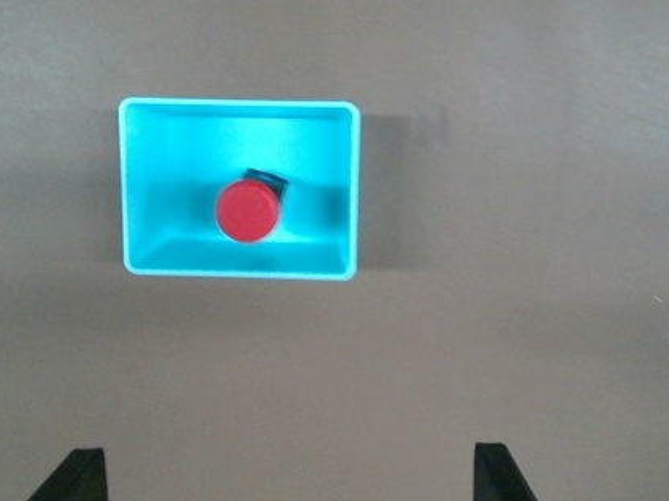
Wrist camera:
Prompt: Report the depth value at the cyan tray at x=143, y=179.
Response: The cyan tray at x=143, y=179 appears at a camera distance of 399 mm.

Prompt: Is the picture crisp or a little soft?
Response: A little soft and grainy.

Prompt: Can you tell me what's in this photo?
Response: A bright blue rectangular tray holding a round red object and a small dark object sits on a plain grayish-brown surface, with two dark gripper tips at the bottom edge.

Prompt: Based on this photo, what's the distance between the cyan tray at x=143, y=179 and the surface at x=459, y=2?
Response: The 3D distance between the cyan tray at x=143, y=179 and the surface at x=459, y=2 comes to 243 mm.

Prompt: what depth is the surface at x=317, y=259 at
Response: The distance between the lens and the surface at x=317, y=259 is 414 mm.

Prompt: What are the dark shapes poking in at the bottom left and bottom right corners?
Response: They look like the tips of the gripper's fingers.

